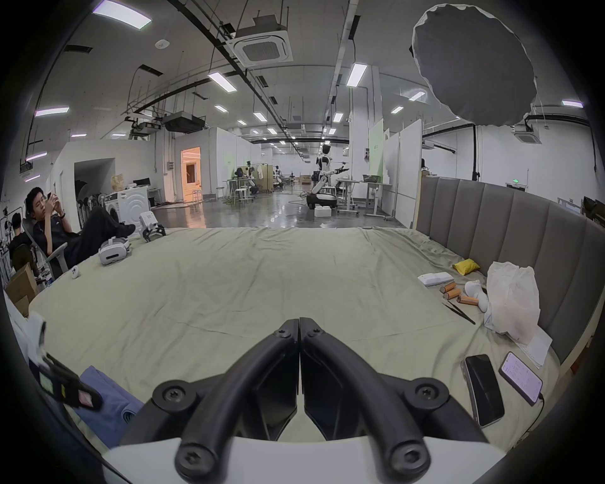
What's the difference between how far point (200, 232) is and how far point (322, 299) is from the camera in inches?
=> 20.4 inches
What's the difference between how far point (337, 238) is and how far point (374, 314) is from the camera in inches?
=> 19.2 inches
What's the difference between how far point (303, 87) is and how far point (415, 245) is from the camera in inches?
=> 169.1 inches
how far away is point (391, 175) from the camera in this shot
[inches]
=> 128.9 inches
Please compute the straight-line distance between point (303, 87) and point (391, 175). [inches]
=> 198.7 inches
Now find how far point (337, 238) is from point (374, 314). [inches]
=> 20.6 inches
